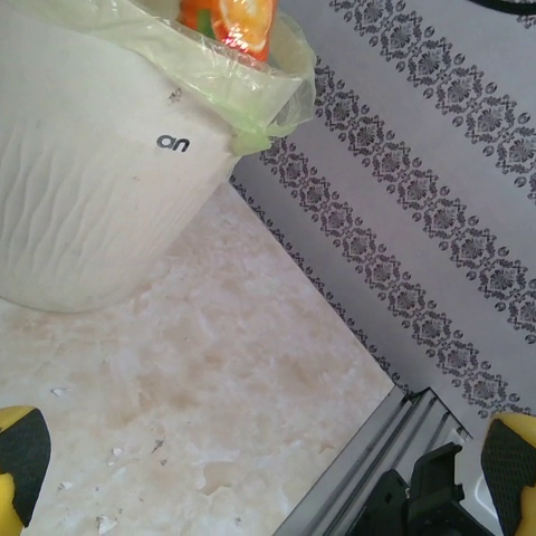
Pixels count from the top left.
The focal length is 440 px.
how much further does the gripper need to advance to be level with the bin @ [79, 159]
23 cm along the approach axis.
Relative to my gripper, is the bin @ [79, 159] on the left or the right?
Left, that's it.
